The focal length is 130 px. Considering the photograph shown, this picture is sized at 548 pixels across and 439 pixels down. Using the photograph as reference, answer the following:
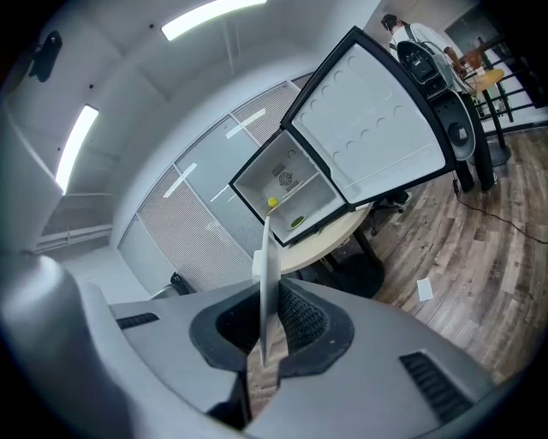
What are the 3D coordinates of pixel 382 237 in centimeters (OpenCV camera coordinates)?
(109.3, 20.9, 108.9)

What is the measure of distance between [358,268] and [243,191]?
46.05 inches

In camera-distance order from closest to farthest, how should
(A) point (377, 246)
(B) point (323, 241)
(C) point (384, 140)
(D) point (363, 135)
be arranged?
1. (C) point (384, 140)
2. (D) point (363, 135)
3. (B) point (323, 241)
4. (A) point (377, 246)

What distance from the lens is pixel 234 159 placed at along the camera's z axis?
5.266 feet

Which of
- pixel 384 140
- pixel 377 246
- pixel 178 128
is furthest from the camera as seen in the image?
pixel 178 128

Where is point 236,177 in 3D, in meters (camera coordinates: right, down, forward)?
(-0.193, -0.199, 0.621)

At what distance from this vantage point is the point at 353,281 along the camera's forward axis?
3.127 ft

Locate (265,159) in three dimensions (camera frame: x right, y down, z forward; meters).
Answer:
(-0.051, -0.292, 0.624)

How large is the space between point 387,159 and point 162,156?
255.8 centimetres

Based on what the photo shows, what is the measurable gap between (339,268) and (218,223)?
1.556 meters

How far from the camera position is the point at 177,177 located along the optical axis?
1587mm

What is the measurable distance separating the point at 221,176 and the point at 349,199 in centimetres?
161.4

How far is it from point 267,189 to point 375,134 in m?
0.634

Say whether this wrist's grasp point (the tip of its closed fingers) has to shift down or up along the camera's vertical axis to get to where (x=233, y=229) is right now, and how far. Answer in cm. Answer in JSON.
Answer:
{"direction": "down", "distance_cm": 11.7}

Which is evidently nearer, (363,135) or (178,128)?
(363,135)

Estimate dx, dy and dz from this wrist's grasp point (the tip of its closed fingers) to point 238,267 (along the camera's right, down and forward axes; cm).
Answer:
(-51.2, 66.4, 162.3)

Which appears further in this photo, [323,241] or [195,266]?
[195,266]

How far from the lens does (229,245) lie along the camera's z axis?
169.1 cm

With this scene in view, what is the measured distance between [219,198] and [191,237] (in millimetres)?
719

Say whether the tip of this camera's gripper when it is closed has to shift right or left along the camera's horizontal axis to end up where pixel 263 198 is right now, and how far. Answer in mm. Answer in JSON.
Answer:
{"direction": "left", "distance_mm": 65}

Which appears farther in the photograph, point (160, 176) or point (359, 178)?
point (160, 176)

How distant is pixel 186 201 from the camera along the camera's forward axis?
162.3 cm

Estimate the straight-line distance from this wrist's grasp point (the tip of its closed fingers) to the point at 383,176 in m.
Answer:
0.431

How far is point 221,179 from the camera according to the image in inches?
63.56

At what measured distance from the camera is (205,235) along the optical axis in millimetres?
1673

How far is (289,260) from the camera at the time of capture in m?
0.575

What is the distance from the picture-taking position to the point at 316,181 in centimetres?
71.0
